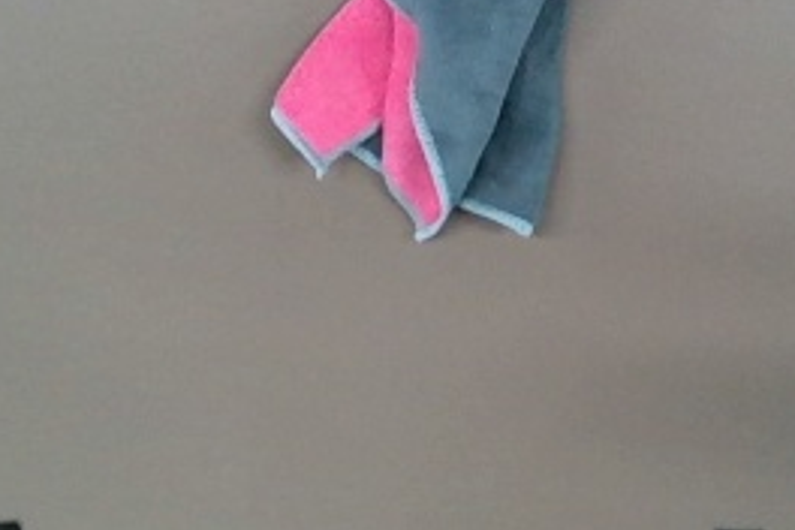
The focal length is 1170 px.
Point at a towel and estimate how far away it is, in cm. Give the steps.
Pixel: (465, 7)
Edge pixels: (329, 22), (565, 70)
Span in the image = sqrt((565 - 329)^2 + (70 - 22)^2) = 241 px
True span ≈ 11.6 cm
Depth = focal length * true span / span in the image = 1170 * 11.6 / 241 = 56.3 cm
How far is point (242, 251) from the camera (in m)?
0.59
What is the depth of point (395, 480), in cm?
60.6
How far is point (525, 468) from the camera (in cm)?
60.6
